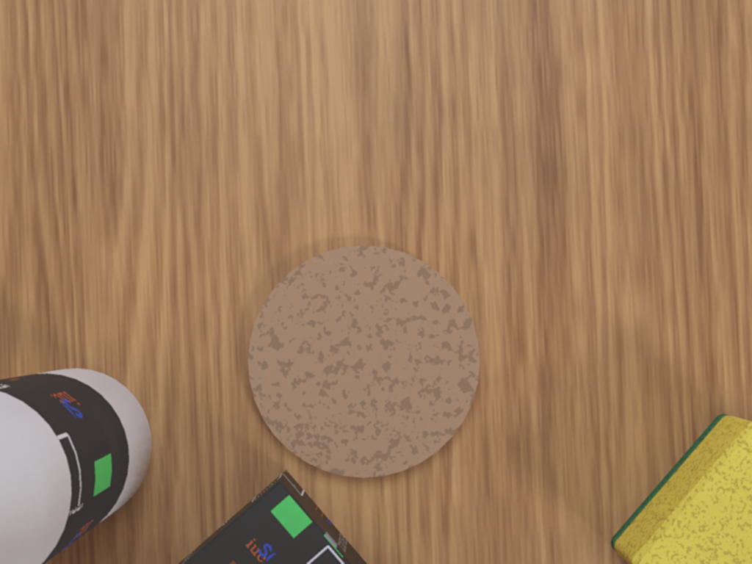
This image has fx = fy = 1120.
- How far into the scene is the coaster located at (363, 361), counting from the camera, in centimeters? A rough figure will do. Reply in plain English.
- It's about 43 cm away.
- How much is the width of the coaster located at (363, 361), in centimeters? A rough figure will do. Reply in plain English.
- My estimate is 9 cm.
